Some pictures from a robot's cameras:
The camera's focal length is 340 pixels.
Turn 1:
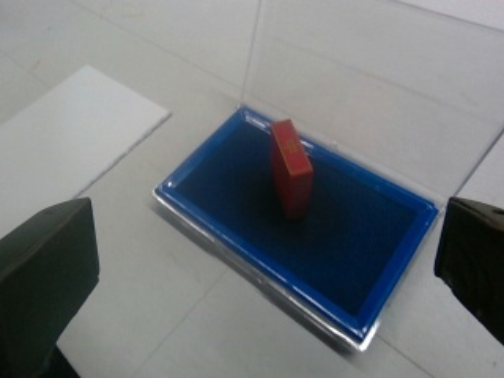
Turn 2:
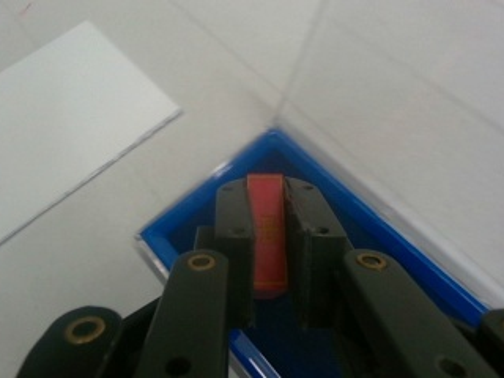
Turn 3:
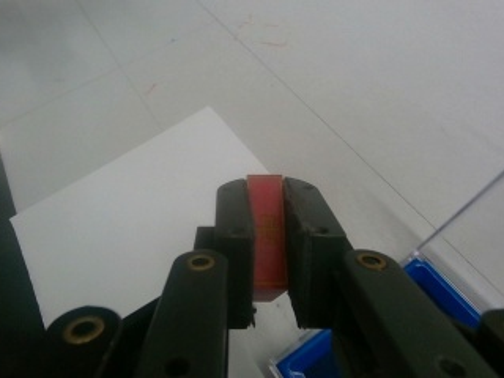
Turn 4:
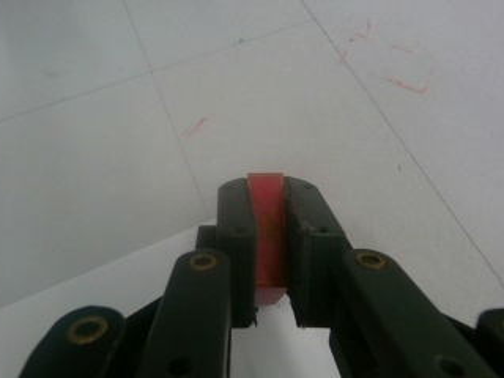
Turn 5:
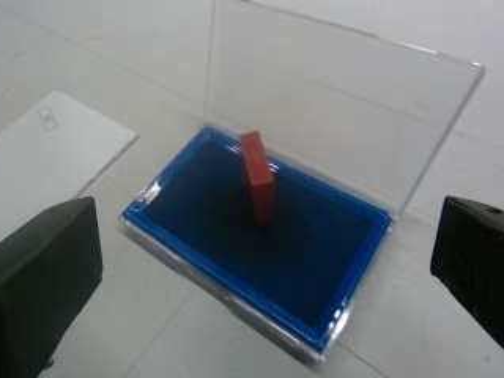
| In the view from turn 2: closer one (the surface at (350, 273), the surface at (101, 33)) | the surface at (350, 273) |
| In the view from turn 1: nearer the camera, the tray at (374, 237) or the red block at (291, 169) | the red block |
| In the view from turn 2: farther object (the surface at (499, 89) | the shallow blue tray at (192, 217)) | the surface at (499, 89) |
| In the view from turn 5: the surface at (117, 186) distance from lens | 23.0 cm |
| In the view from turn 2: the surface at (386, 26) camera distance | 21.9 cm |
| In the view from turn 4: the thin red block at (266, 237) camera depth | 9.7 cm |
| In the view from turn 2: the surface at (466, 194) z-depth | 17.1 cm |
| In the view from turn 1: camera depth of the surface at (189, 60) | 28.4 cm |
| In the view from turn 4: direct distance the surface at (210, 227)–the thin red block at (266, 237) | 1.7 cm |
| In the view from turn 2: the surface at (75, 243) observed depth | 16.1 cm |
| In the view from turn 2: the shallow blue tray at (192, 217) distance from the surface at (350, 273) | 9.2 cm |
